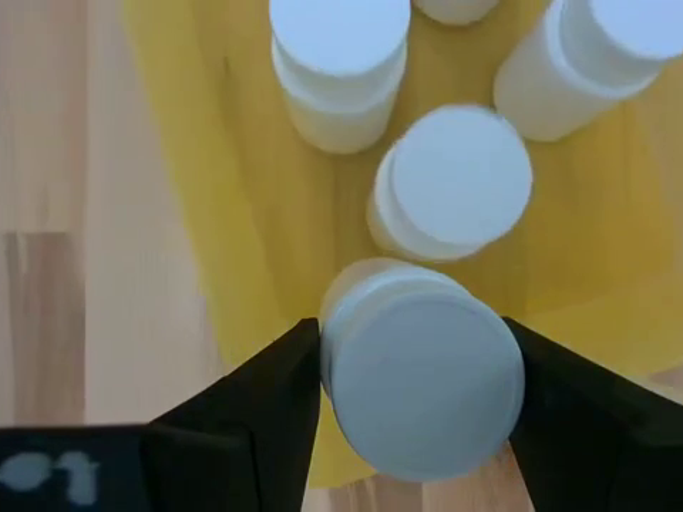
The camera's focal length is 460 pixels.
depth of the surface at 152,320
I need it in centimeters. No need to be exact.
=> 18 cm
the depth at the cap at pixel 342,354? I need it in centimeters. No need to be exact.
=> 8 cm
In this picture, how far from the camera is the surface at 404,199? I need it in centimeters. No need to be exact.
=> 11 cm
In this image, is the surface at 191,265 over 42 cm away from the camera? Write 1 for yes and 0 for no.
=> 0
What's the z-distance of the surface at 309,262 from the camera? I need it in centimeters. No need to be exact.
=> 19 cm
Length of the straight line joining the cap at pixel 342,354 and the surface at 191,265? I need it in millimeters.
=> 121 mm
